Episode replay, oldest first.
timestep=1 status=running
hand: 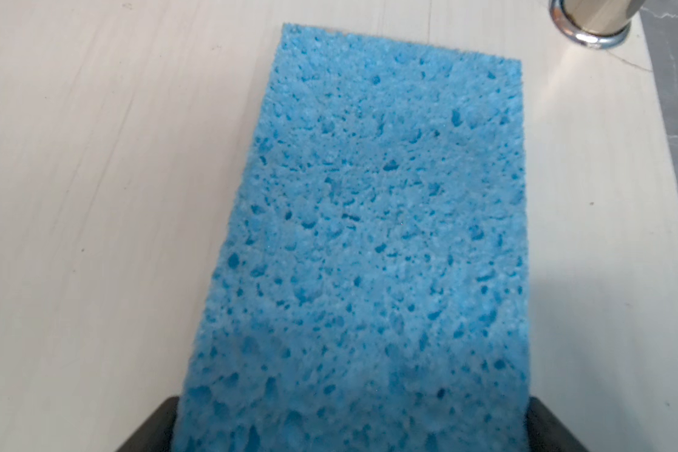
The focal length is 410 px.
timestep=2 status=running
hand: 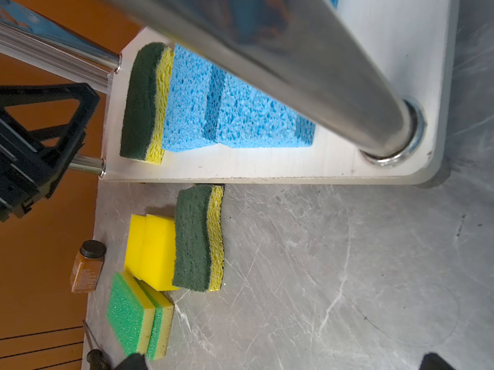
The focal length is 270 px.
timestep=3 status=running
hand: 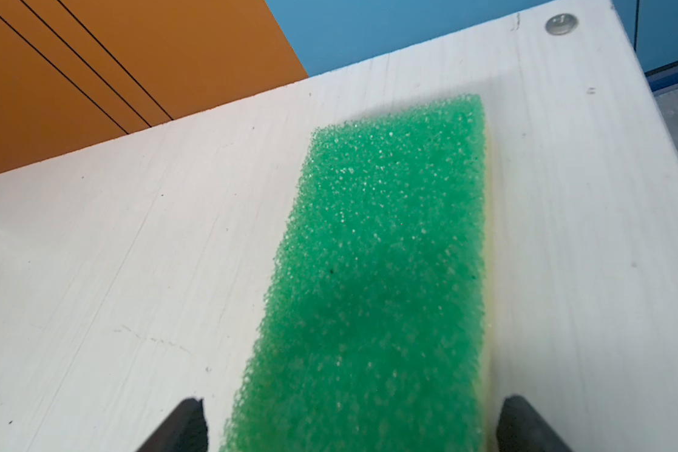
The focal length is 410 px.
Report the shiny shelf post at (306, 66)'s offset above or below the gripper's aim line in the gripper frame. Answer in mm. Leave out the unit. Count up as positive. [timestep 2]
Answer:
88
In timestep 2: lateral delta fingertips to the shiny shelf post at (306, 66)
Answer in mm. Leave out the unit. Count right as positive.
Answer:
6
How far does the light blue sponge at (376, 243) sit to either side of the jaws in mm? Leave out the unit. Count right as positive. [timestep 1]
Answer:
6
